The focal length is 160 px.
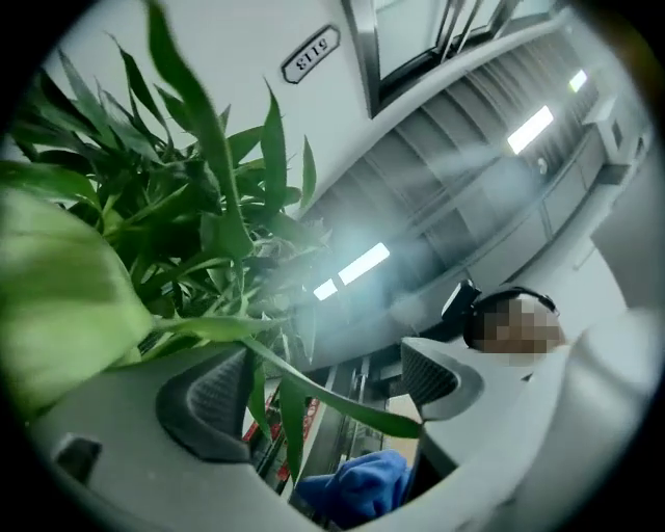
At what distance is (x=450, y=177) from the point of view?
1.478 m

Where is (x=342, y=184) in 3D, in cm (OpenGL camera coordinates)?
(14.1, 103.3, -189.4)

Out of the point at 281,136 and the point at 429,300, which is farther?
the point at 429,300

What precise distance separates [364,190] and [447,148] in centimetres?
117.7

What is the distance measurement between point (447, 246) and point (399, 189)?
980 mm

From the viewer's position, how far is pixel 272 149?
15.4 centimetres

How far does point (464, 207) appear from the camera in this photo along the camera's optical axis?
5.074ft

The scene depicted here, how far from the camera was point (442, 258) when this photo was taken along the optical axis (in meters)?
1.865

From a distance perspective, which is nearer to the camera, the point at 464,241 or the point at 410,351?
the point at 410,351

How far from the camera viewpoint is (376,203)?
187.1 cm

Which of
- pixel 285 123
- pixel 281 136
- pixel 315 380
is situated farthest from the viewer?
pixel 315 380

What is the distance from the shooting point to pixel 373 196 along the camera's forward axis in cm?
185.3

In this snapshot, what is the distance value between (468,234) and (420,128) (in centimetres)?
145.4

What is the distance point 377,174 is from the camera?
173.0cm

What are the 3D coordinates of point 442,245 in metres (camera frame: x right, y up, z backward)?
(1.458, 0.244, -1.810)

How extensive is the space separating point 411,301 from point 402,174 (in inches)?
62.55

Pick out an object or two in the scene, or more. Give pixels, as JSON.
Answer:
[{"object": "narrow leaf", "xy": [333, 391]}, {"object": "cloth", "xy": [358, 488]}]

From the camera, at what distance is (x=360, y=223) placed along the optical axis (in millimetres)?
2027
